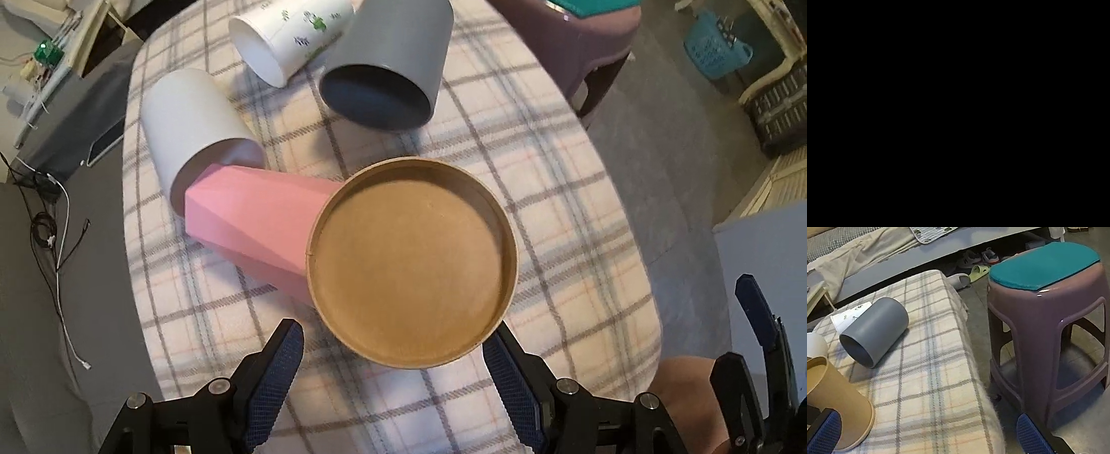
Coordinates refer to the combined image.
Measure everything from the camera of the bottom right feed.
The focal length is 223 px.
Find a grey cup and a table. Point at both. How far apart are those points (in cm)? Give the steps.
Grey cup: at (875, 332), depth ≈ 31.4 cm
Table: at (930, 431), depth ≈ 21.9 cm
Gap across the image ≈ 13.5 cm
Depth gap = 31.4 - 21.9 = 9.5 cm
Distance = √(gap across the image² + depth gap²) = √(13.5² + 9.5²) = 16.5 cm
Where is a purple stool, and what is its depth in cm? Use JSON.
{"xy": [1049, 322], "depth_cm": 42.7}
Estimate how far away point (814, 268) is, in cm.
141.3
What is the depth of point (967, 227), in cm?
129.9
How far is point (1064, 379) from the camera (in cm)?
72.9
